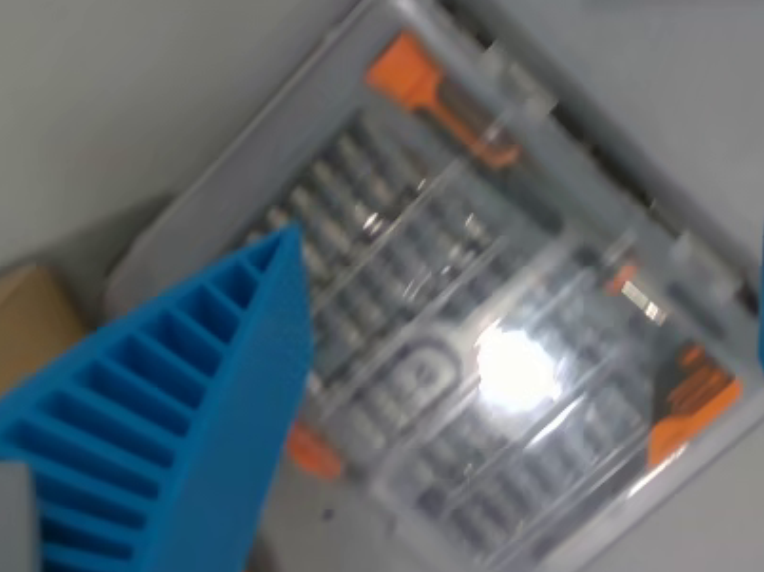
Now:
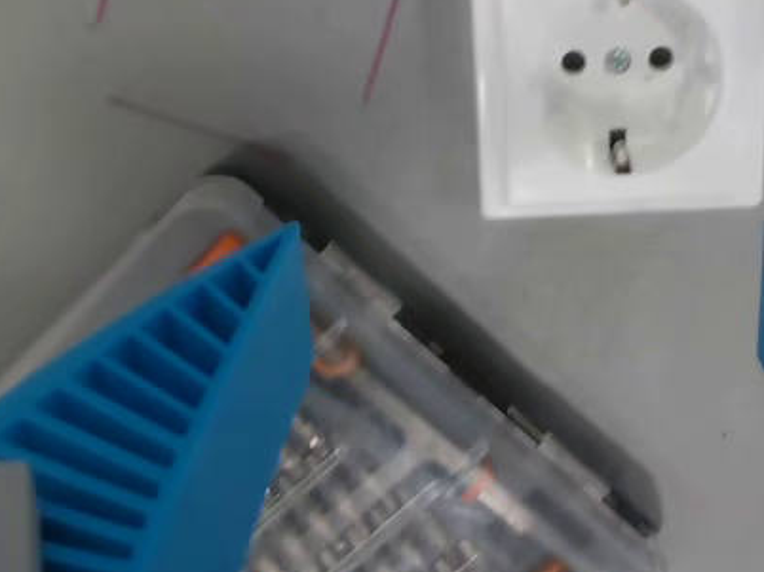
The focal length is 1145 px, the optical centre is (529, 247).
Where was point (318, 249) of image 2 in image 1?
[485, 47]
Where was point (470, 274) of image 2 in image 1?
[615, 79]
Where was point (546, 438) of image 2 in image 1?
[684, 232]
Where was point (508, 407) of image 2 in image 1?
[651, 202]
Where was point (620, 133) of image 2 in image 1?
out of view
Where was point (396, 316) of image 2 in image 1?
[552, 112]
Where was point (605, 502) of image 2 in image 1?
[737, 296]
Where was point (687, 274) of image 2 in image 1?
out of view
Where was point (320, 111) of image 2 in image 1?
out of view
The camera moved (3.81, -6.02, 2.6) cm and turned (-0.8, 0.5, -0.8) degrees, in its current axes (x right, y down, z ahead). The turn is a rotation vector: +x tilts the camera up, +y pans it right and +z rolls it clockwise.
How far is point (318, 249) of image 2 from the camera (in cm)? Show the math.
In image 1: (485, 47)
Lens distortion: small
With the camera's turn undone = (485, 47) rotated by (0.8, -0.5, 0.8) degrees = (478, 30)
Shift in y = 30 - 249 = -219 px
Pixels from centre = 30 - 247 = -217 px
Depth = (focal length · move down - pixels from centre · move ahead) / shift = (1145 · (-6.02) - (-217) · 2.6) / (-219) = (-6892.9 - (-564.2)) / (-219) = -6328.7 / (-219) = 28.9 cm
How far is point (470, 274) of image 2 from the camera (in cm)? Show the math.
In image 1: (615, 79)
Lens distortion: small
With the camera's turn undone = (615, 79) rotated by (0.8, -0.5, 0.8) degrees = (608, 64)
Shift in y = 64 - 274 = -210 px
Pixels from centre = 64 - 247 = -183 px
Depth = (focal length · move down - pixels from centre · move ahead) / shift = (1145 · (-6.02) - (-183) · 2.6) / (-210) = (-6892.9 - (-475.8)) / (-210) = -6417.1 / (-210) = 30.6 cm
